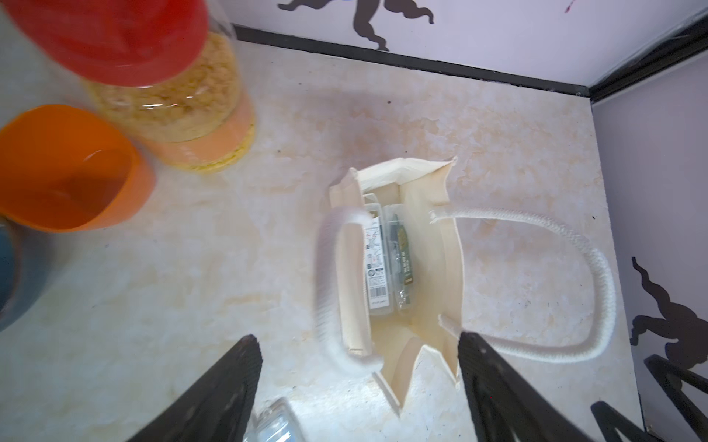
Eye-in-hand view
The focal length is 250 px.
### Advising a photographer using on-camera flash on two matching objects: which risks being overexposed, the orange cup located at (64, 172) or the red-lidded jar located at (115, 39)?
the red-lidded jar

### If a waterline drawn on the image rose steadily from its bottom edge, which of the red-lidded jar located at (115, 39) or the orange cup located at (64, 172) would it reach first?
the orange cup

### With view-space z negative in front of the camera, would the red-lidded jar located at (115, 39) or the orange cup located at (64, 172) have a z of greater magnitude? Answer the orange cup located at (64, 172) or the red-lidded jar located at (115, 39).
the orange cup

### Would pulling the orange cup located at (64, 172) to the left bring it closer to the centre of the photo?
no

